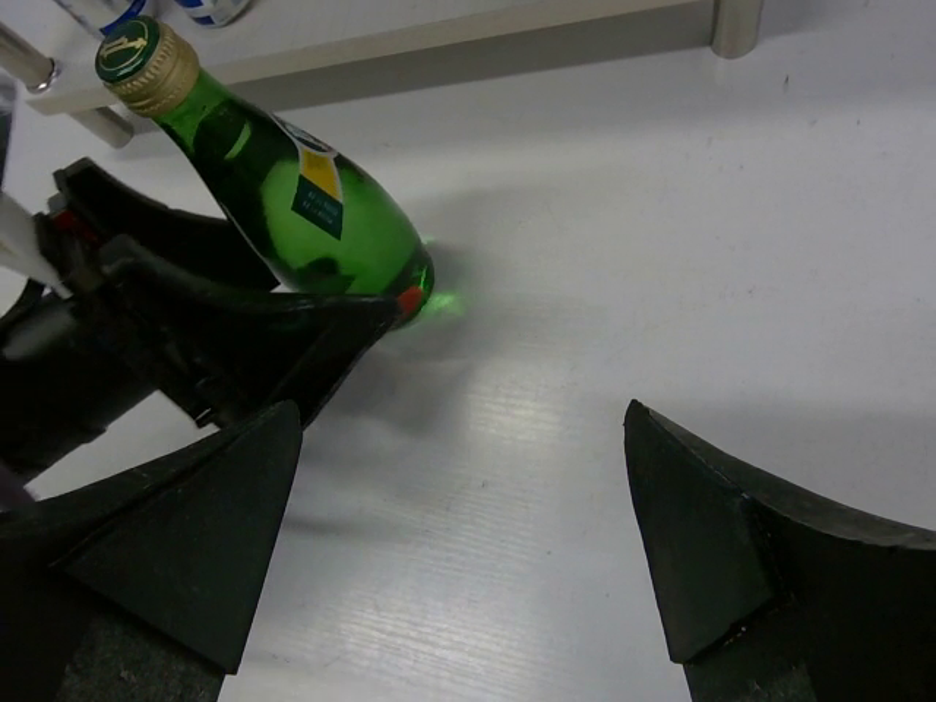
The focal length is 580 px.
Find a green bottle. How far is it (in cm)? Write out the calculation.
Pixel: (316, 218)
Edges: (222, 210), (307, 133)
Size in the image = √((307 − 222)² + (210 − 133)²) = 115 px
Physical size ≈ 4.9 cm
Distance = focal length × physical size / size in the image = 580 × 4.9 / 115 = 24.7 cm
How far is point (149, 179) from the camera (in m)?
0.44
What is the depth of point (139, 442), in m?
0.36
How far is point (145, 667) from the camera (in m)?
0.09
